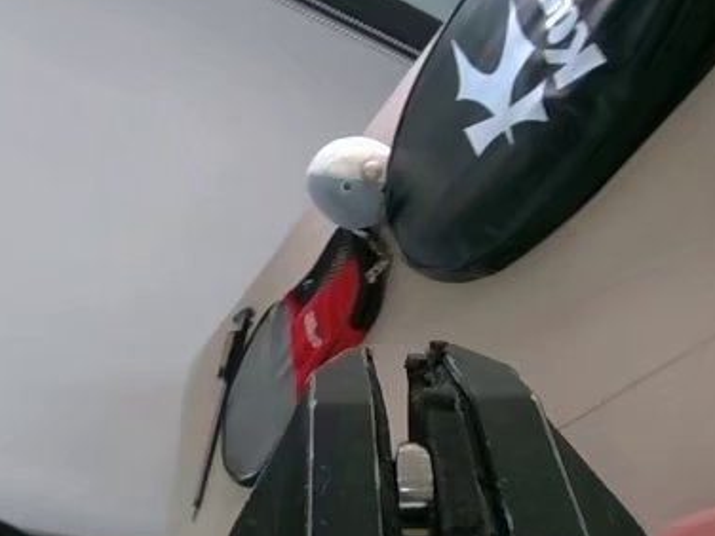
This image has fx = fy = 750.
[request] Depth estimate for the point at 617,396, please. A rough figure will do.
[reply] In this image, the depth of the point at 617,396 is roughly 14 in.
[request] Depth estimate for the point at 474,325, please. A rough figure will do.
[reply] In this image, the depth of the point at 474,325 is roughly 18 in.
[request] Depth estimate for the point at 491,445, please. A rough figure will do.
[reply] In this image, the depth of the point at 491,445 is roughly 3 in.
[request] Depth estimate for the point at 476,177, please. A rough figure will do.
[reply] In this image, the depth of the point at 476,177 is roughly 18 in.
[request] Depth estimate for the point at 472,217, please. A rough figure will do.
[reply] In this image, the depth of the point at 472,217 is roughly 18 in.
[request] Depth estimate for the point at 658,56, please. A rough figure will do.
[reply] In this image, the depth of the point at 658,56 is roughly 14 in.
